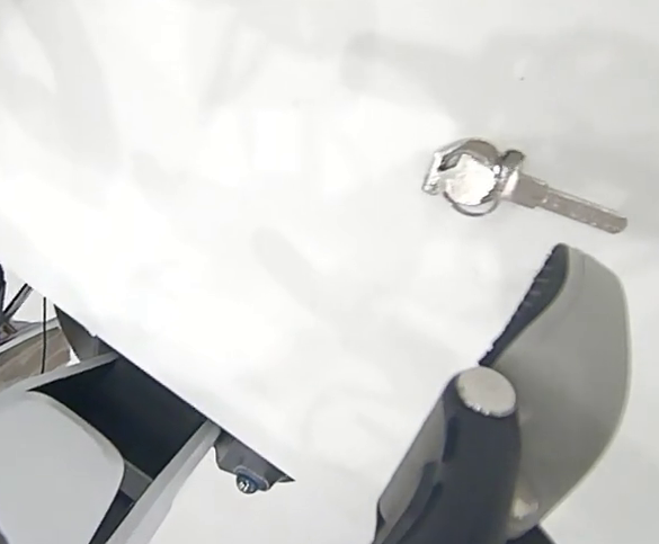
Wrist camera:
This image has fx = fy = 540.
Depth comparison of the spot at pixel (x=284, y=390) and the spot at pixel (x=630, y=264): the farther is the spot at pixel (x=284, y=390).
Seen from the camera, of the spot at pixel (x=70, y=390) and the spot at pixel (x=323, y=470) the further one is the spot at pixel (x=70, y=390).
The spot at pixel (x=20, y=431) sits 460 mm from the camera.
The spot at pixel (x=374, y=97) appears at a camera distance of 199 mm.
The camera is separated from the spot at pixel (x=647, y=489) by 261 mm.
